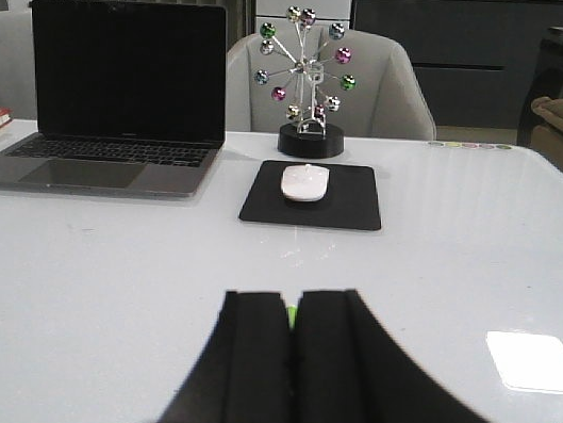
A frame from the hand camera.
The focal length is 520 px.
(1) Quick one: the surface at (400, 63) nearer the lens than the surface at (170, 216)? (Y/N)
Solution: N
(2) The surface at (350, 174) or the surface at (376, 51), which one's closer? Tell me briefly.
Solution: Closer: the surface at (350, 174)
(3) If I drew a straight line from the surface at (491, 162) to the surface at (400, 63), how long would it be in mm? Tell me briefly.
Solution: Roughly 294 mm in a straight line.
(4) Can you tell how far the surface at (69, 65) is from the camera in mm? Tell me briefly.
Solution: The surface at (69, 65) sits about 792 mm away.
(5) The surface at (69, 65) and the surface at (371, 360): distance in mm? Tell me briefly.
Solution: Close to 816 mm.
